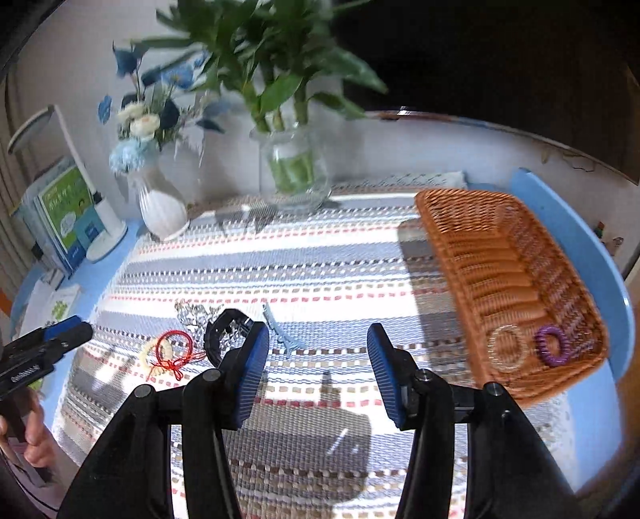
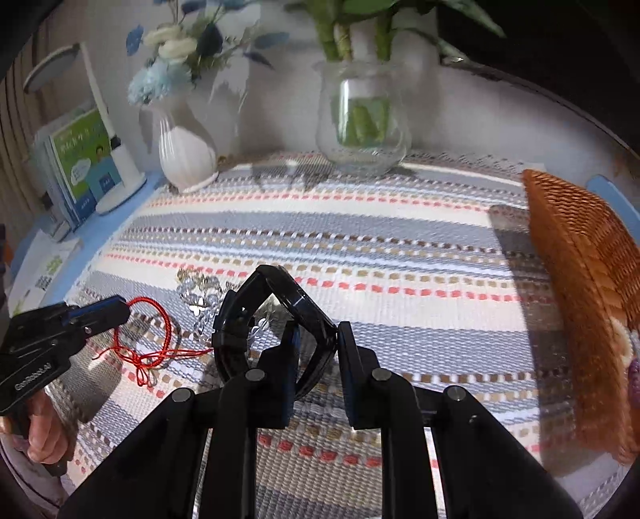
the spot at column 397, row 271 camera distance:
19.4 centimetres
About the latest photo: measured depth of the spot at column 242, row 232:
25.4 centimetres
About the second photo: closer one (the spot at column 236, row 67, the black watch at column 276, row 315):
the black watch at column 276, row 315
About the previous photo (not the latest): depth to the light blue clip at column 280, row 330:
25.9 centimetres
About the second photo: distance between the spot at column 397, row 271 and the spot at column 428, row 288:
2.9 centimetres
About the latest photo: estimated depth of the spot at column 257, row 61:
26.0 centimetres
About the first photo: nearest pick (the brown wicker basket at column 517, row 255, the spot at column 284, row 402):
the spot at column 284, row 402
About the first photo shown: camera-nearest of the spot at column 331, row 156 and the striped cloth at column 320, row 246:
the striped cloth at column 320, row 246
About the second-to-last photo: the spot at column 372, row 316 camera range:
25.9 centimetres
